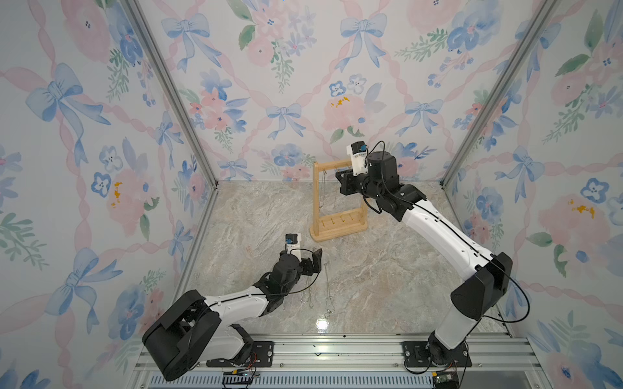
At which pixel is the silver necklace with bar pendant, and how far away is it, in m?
(324, 212), 1.114 m
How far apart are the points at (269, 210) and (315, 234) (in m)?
0.256
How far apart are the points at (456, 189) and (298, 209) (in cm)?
78.3
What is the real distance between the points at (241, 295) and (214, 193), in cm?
78.9
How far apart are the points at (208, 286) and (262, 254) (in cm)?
22.5
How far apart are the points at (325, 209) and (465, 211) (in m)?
0.637
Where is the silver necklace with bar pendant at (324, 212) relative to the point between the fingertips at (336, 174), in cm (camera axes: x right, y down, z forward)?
-2.6, 12.7, 33.2
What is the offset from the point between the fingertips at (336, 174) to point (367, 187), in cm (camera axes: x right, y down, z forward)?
7.1, 5.2, -13.4
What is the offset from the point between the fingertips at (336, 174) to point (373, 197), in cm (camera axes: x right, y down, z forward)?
8.6, 7.9, -14.0
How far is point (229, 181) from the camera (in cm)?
125.3
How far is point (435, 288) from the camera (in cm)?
89.4
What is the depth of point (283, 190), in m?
1.204
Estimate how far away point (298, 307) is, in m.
0.851
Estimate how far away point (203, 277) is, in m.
0.920
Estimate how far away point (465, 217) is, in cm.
110.9
